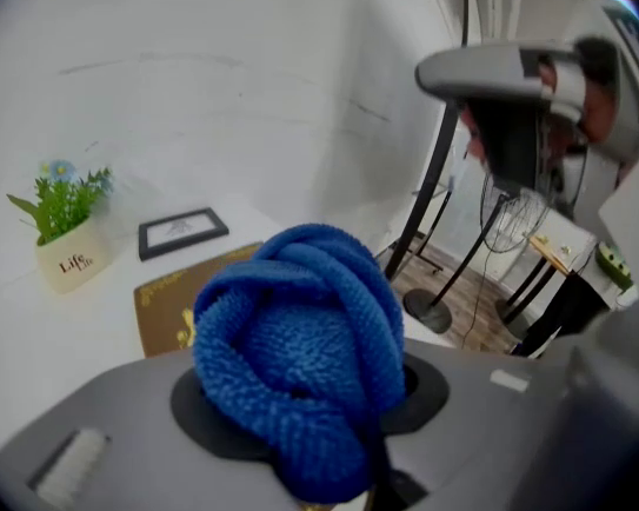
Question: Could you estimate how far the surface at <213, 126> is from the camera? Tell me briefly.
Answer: Somewhere near 252 mm.

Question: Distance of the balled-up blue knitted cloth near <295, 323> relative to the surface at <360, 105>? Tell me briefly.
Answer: Estimated: 694 mm.

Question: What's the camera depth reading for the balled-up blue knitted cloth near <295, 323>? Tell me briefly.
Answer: The balled-up blue knitted cloth near <295, 323> sits about 64 mm away.

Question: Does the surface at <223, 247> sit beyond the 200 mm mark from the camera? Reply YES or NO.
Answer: YES

